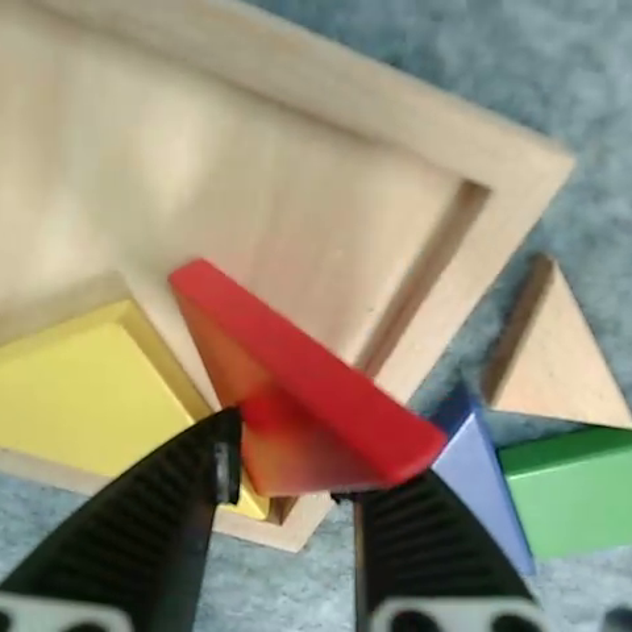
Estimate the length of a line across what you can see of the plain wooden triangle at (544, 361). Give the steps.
True span ≈ 2.4 cm
Opposite edges: (483, 392), (593, 338)
Span in pixels = √((593 - 483)² + (392 - 338)²) = 123 px
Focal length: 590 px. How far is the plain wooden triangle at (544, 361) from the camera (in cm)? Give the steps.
Depth = focal length × true span / span in pixels = 590 × 2.4 / 123 = 11.5 cm
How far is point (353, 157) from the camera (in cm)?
10.7
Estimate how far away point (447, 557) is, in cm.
8.6
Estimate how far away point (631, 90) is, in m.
0.10
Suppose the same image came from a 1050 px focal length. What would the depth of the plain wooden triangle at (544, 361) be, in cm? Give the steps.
Depth = focal length × true span / span in pixels = 1050 × 2.4 / 123 = 20.5 cm
